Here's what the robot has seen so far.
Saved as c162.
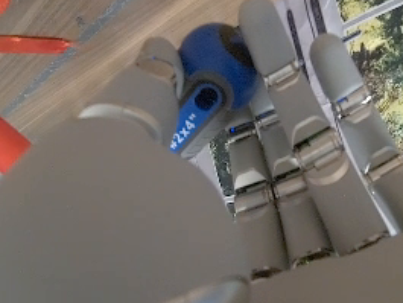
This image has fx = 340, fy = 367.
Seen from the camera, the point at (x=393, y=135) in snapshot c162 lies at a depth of 45.7cm.
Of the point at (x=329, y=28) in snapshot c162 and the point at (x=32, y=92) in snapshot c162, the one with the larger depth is the point at (x=32, y=92) in snapshot c162.
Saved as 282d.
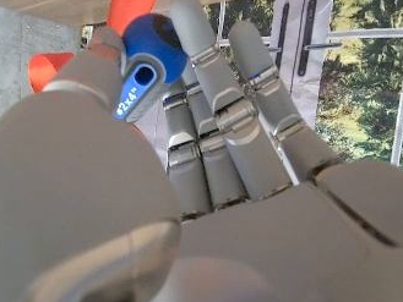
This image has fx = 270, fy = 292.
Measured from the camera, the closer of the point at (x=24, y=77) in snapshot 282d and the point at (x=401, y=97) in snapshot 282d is the point at (x=401, y=97) in snapshot 282d.
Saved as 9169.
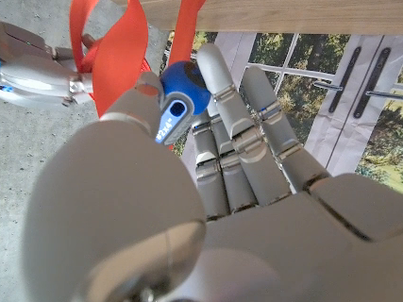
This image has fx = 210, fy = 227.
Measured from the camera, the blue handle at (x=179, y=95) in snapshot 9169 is 12.1cm away.
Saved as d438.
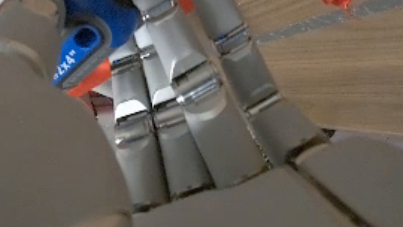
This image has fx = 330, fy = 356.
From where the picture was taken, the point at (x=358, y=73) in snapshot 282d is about 43.2cm away.
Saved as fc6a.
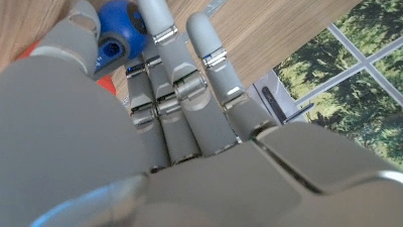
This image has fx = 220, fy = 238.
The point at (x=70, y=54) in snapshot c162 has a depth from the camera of 50.0cm.
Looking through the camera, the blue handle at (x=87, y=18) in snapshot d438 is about 11.5cm away.
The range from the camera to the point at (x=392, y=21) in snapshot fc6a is 41.0cm.
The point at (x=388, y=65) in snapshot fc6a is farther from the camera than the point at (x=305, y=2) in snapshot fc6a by 5.5cm.
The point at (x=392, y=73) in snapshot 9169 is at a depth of 35.0cm.
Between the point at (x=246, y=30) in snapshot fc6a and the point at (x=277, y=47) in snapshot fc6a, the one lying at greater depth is the point at (x=277, y=47) in snapshot fc6a.
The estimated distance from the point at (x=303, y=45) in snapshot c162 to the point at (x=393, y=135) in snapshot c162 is 19.2cm.
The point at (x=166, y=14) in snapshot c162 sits 47.1cm from the camera.
